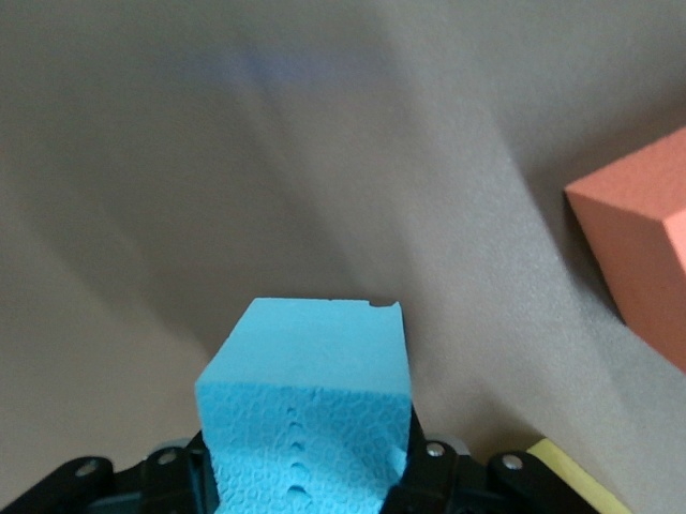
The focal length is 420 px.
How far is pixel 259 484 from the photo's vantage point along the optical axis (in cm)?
11.5

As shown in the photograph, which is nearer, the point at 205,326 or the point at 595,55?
the point at 595,55

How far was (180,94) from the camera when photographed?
0.501 feet

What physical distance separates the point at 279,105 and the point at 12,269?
0.14 meters

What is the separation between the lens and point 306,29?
0.14 m

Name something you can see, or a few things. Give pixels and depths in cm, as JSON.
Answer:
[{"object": "blue block", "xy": [309, 386], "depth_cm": 10.7}]

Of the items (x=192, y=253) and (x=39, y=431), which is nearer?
(x=192, y=253)

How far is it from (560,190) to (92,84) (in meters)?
0.18

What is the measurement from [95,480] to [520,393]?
0.15 m

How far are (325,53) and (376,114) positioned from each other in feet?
0.09

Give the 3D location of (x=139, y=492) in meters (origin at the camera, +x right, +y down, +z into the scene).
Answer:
(-0.052, 0.059, 0.104)

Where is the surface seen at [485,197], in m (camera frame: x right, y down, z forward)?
(0.050, -0.022, 0.149)

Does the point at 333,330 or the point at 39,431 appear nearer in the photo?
the point at 333,330

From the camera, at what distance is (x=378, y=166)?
15.1cm

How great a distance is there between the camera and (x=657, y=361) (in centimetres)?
15.7

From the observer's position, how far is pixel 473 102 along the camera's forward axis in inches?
5.56

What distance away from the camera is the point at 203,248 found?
16.8cm

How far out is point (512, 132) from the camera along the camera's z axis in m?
0.14
